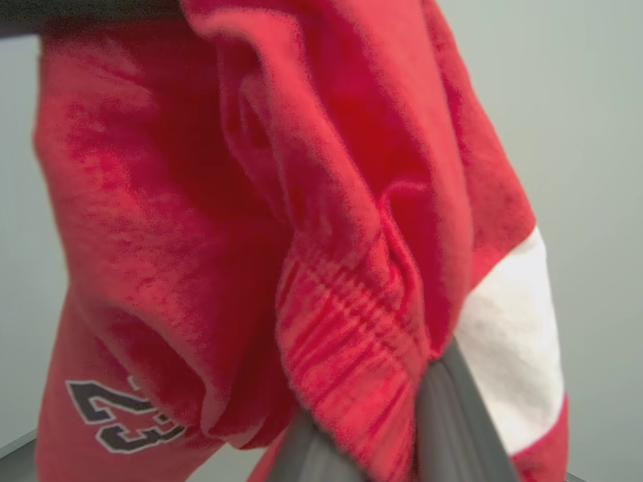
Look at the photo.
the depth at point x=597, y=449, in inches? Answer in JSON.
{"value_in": 23.3}
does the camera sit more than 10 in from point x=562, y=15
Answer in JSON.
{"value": true}
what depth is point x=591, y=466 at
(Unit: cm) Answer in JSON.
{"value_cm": 60.5}
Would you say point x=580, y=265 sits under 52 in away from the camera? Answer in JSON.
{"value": true}
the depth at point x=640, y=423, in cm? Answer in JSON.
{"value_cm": 54.3}
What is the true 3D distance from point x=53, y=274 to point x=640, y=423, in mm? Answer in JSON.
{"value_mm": 942}
